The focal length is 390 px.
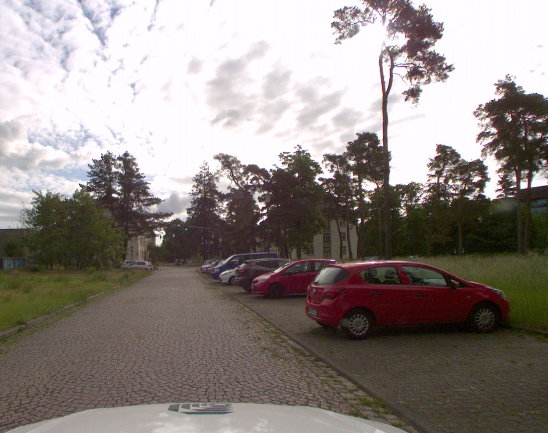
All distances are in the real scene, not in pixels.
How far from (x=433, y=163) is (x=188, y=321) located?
77061 mm

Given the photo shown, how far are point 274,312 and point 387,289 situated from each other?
13.9 ft

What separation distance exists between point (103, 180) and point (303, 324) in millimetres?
61924

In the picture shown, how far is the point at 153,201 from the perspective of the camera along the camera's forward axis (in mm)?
70629

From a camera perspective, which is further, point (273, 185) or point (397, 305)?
point (273, 185)

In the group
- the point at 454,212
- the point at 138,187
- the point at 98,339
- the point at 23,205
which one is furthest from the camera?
the point at 454,212

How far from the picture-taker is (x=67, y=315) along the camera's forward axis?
10.3 metres

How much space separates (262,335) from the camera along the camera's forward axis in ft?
26.0

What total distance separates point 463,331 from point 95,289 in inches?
615

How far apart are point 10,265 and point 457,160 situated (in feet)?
243

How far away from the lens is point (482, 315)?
8371 millimetres

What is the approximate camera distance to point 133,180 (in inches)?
2539

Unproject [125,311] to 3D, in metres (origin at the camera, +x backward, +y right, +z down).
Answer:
(-10.96, -4.53, 2.82)

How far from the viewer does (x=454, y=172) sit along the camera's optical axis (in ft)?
260

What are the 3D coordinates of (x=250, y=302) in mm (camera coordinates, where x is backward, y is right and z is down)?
(-13778, -930, 3046)

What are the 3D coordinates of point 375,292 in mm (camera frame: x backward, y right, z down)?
(-7900, 1853, 1461)

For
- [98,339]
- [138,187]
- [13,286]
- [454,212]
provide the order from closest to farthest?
1. [98,339]
2. [13,286]
3. [138,187]
4. [454,212]

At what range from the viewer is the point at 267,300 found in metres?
14.6

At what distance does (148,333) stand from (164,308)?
175 inches

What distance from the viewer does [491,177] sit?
74111 mm

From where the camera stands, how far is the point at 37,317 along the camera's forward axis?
9414 mm

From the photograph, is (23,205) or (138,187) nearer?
(23,205)

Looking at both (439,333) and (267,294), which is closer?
(439,333)
